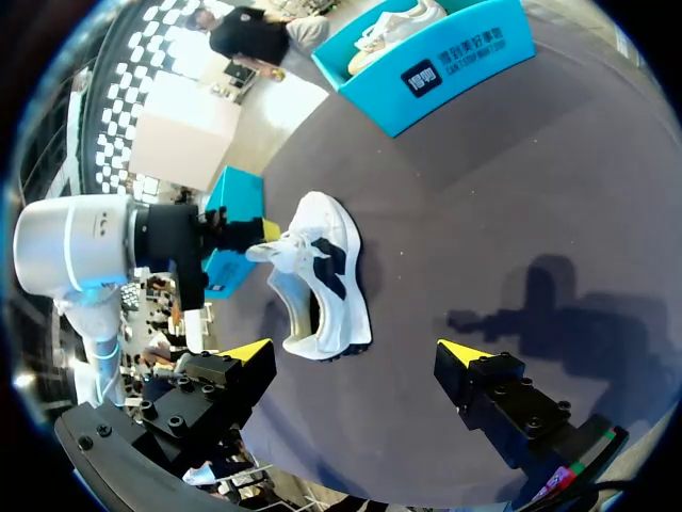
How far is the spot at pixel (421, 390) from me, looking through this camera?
26.4 cm
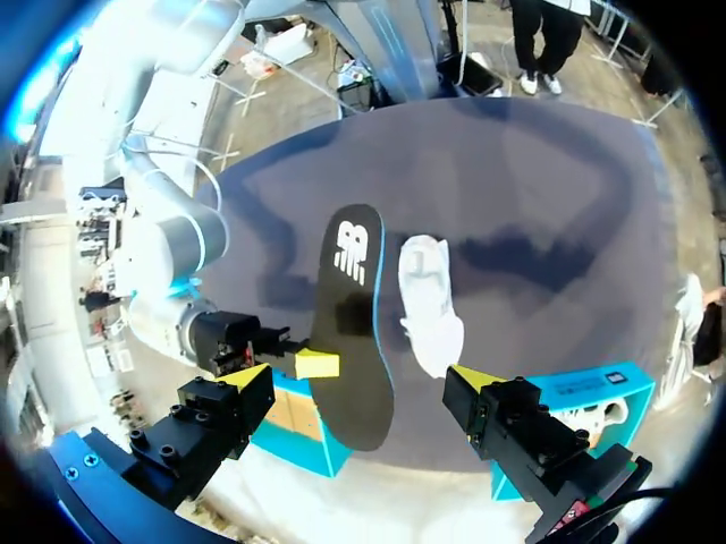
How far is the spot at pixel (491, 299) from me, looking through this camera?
43.5 cm
